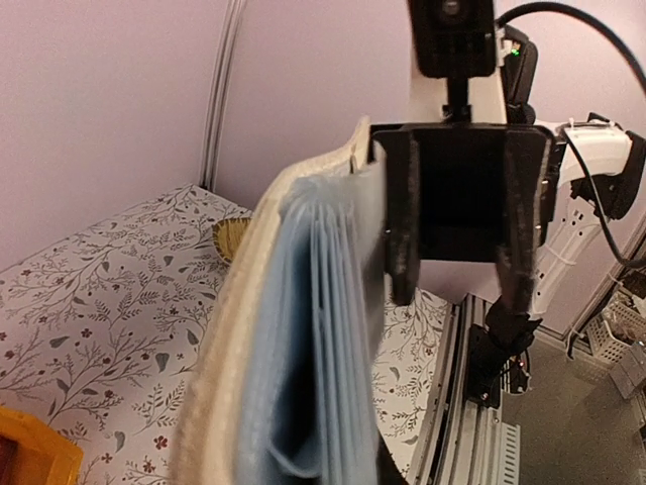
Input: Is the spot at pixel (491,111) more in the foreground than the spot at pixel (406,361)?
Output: Yes.
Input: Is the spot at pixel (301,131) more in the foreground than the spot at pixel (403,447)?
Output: No.
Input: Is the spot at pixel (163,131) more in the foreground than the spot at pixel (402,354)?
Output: No.
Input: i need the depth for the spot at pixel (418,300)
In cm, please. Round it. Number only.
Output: 68
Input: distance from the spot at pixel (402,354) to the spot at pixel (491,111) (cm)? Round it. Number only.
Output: 47
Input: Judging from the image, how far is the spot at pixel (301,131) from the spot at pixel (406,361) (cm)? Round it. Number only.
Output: 53
